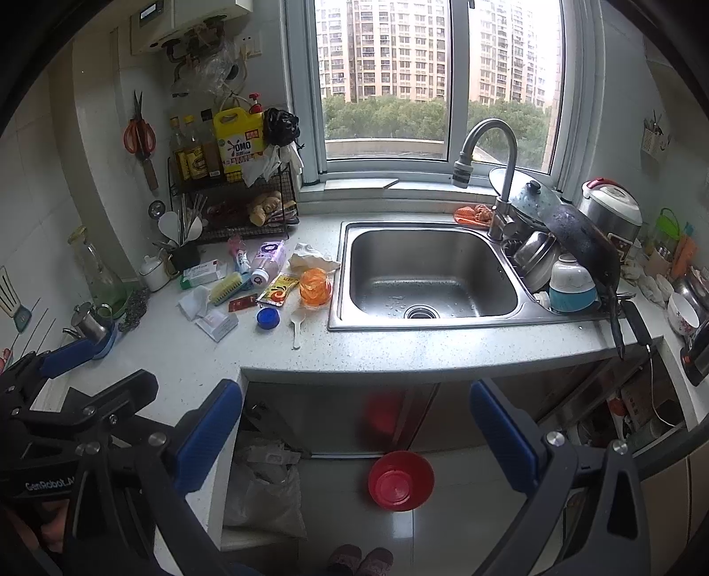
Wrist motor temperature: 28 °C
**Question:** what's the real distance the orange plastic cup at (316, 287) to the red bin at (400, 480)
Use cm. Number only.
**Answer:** 81.1

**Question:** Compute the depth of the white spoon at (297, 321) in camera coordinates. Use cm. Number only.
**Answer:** 49.0

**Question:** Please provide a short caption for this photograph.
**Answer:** A robot faces a kitchen counter with a stainless steel sink beneath a window.

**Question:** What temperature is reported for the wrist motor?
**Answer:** 28 °C

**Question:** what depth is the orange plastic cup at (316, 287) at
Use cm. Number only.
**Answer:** 49.3

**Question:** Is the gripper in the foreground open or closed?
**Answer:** The gripper is open.

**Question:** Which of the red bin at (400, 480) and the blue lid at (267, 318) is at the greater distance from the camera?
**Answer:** red bin

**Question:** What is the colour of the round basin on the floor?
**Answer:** Red

